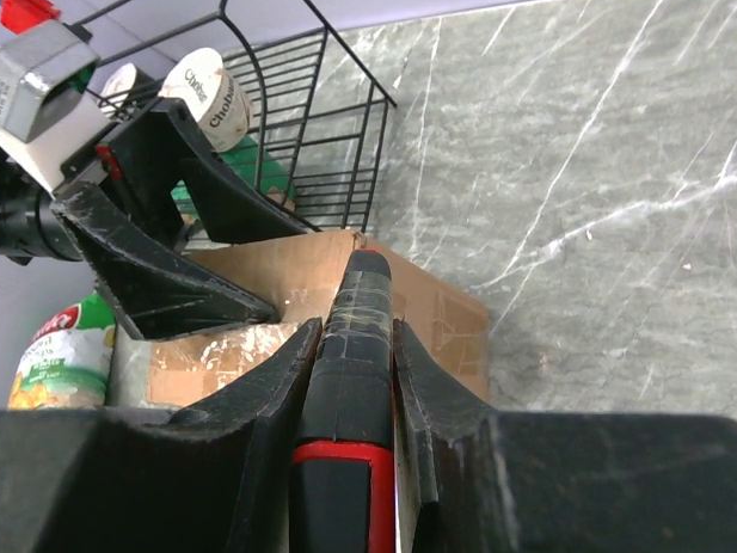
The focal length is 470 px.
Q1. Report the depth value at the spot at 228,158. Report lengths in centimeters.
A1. 49.1cm

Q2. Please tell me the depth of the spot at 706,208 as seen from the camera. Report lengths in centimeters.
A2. 36.1cm

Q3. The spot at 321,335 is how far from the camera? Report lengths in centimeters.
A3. 13.2cm

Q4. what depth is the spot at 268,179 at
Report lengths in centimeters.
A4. 53.6cm

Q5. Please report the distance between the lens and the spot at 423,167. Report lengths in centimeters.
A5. 51.7cm

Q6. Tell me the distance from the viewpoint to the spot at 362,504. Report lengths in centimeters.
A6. 7.9cm

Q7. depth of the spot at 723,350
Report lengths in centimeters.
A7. 33.1cm

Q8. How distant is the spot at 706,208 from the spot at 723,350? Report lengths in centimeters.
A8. 11.1cm

